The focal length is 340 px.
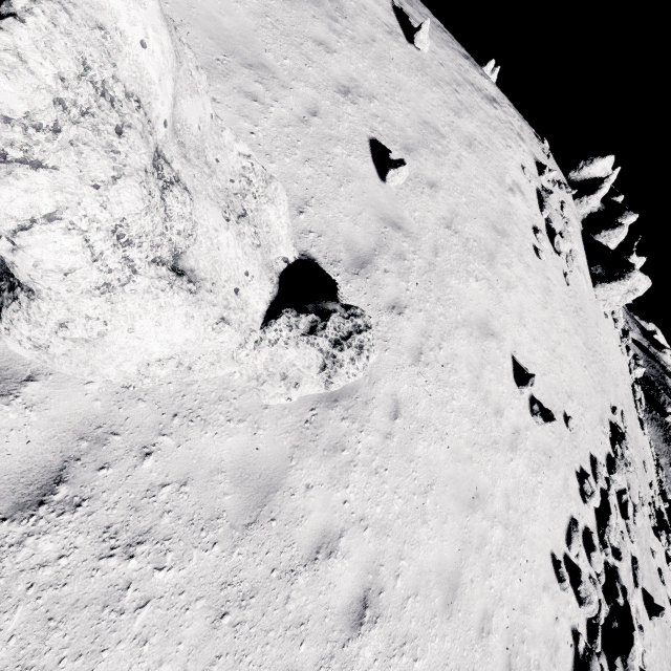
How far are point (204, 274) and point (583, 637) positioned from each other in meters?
12.0

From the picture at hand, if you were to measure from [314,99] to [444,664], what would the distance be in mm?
10356

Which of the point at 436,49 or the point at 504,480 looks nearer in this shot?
the point at 504,480

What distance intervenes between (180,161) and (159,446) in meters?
3.01

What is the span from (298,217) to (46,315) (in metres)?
3.98

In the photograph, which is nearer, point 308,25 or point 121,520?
point 121,520

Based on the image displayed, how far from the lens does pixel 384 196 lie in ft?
24.8

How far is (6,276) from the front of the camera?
2768 millimetres

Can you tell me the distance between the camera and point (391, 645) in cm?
476

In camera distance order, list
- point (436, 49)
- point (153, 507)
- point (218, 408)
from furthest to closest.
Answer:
point (436, 49) → point (218, 408) → point (153, 507)

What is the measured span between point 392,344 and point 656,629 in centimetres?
1718

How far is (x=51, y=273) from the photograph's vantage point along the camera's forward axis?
2438 mm

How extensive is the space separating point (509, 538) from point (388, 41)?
13.3 meters

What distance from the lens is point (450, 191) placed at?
966 centimetres

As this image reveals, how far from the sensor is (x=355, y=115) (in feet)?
24.9

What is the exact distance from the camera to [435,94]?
1057cm

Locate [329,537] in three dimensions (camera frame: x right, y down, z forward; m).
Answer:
(-0.08, 2.78, 4.63)

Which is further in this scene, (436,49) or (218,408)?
(436,49)

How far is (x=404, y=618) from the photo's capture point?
16.5ft

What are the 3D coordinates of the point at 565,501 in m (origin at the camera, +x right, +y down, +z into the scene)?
(6.71, 4.85, 9.79)

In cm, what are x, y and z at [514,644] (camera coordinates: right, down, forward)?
(351, 606, 659)

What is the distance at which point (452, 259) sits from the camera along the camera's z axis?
28.8ft

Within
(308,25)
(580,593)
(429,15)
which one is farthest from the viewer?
(429,15)
